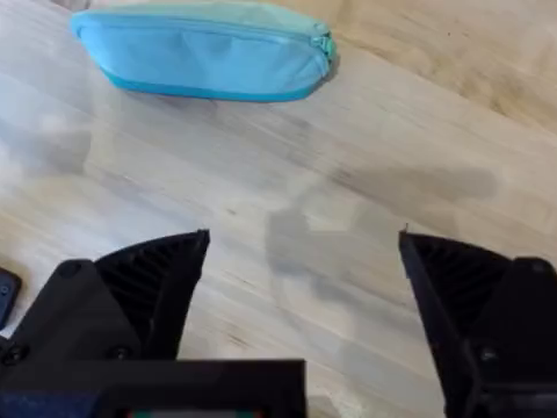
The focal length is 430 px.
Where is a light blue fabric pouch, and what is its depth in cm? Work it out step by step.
Pixel: (214, 50)
Endpoints: (84, 44), (334, 55)
Apparent span = √((334 - 84)² + (55 - 44)²) = 250 px
Real span ≈ 22.3 cm
Distance from the camera = focal length · real span / apparent span = 430 · 22.3 / 250 = 38.4 cm
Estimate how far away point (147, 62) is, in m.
0.394
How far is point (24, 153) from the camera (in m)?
0.465
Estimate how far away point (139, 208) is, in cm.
46.1
